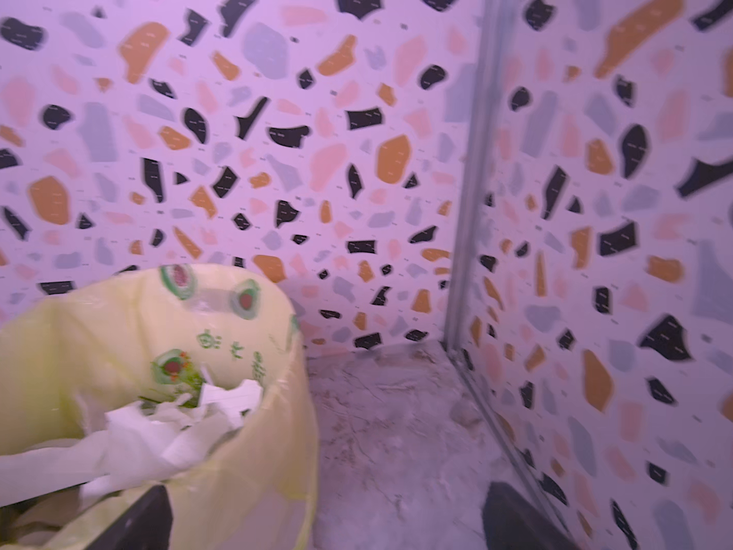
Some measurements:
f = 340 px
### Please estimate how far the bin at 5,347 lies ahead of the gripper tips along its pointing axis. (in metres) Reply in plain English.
About 0.174 metres, forward only.

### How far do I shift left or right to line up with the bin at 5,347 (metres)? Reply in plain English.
0.270 metres left or so.

